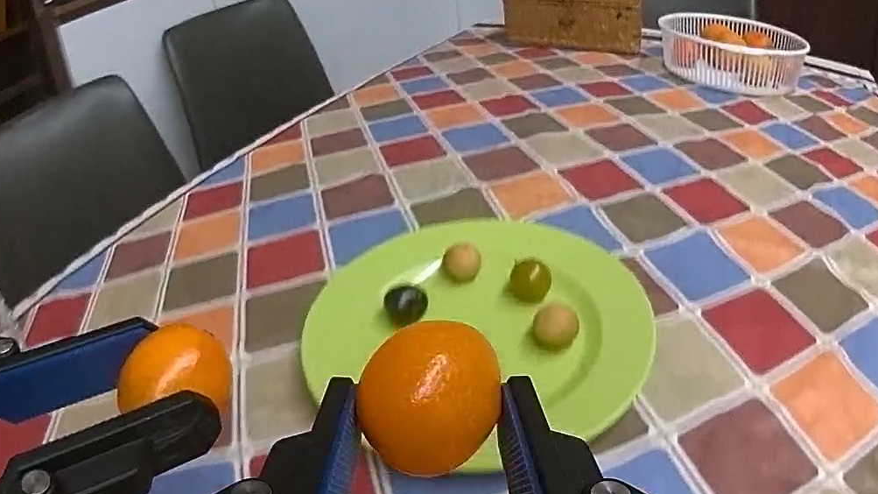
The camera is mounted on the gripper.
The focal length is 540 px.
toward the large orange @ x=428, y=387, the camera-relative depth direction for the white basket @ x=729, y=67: closer
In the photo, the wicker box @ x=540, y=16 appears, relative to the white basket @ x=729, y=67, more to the left.
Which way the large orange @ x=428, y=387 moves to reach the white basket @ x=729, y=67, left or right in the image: right.
